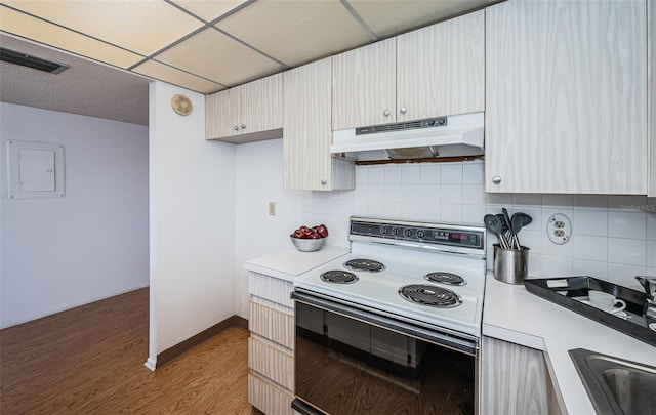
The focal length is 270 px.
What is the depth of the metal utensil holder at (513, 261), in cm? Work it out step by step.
Opposite edges: (513, 248), (512, 284)
Actual size ≈ 17.0 cm
Apparent size = √((513 − 512)² + (284 − 248)²) = 36 px
Distance from the camera = focal length × actual size / apparent size = 270 × 17.0 / 36 = 127.5 cm
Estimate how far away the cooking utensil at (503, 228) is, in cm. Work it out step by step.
Opposite edges: (500, 213), (510, 248)
Actual size ≈ 18.4 cm
Apparent size = √((510 − 500)² + (248 − 213)²) = 36 px
Distance from the camera = focal length × actual size / apparent size = 270 × 18.4 / 36 = 138.0 cm
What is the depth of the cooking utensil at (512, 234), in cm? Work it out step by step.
Opposite edges: (504, 208), (515, 249)
Actual size ≈ 21.1 cm
Apparent size = √((515 − 504)² + (249 − 208)²) = 42 px
Distance from the camera = focal length × actual size / apparent size = 270 × 21.1 / 42 = 135.6 cm
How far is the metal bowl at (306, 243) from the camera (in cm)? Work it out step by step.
Opposite edges: (290, 239), (326, 240)
Actual size ≈ 24.7 cm
Apparent size = √((326 − 290)² + (240 − 239)²) = 36 px
Distance from the camera = focal length × actual size / apparent size = 270 × 24.7 / 36 = 185.2 cm
